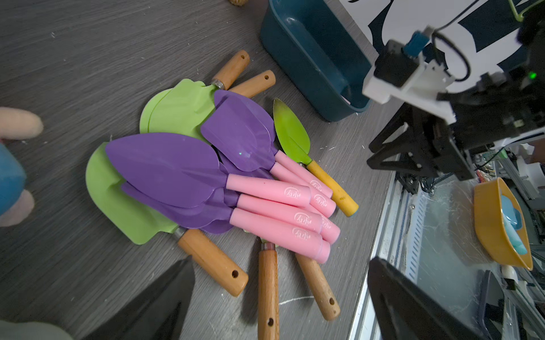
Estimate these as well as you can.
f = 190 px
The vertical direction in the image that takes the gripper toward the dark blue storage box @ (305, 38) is up.
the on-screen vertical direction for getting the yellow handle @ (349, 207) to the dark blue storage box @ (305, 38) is up
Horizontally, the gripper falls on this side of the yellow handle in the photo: left
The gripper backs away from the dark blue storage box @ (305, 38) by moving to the left.
